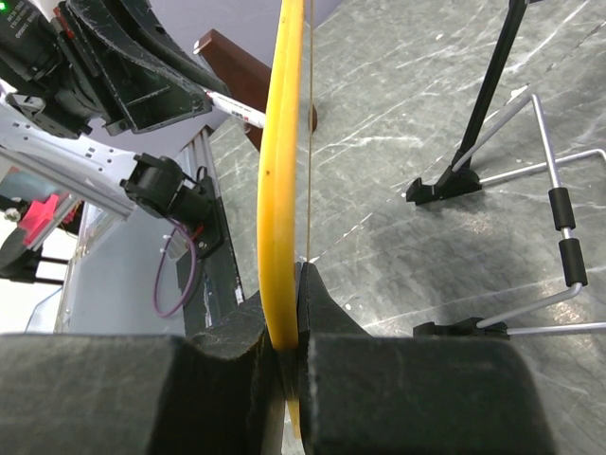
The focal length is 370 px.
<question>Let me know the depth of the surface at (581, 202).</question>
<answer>31.1 cm</answer>
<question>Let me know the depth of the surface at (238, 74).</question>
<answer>53.2 cm</answer>
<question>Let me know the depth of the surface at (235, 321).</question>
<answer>8.7 cm</answer>
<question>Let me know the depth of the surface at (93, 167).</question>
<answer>55.8 cm</answer>
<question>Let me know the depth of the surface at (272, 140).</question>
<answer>7.3 cm</answer>
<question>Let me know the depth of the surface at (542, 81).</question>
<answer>38.8 cm</answer>
